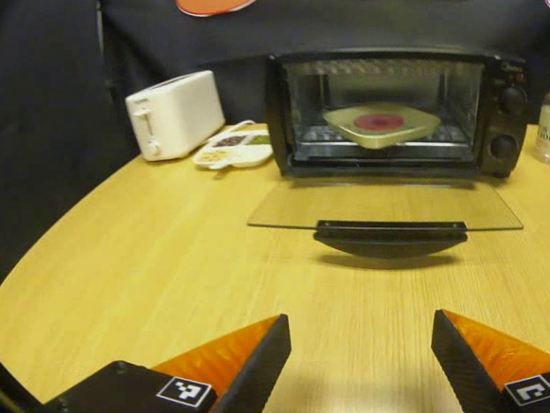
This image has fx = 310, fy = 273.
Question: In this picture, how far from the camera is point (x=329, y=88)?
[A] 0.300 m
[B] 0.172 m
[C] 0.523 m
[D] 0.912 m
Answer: [C]

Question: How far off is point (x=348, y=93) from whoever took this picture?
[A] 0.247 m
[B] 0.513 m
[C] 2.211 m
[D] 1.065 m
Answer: [B]

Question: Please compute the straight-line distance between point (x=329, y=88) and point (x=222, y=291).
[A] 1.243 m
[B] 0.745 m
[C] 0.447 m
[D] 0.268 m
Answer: [C]

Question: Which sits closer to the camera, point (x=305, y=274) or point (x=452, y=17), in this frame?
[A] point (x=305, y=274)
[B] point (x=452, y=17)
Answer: [A]

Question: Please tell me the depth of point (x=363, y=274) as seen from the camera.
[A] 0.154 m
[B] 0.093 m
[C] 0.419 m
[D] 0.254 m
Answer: [D]

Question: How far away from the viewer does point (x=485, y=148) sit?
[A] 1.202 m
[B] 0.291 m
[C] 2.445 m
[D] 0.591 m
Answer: [B]

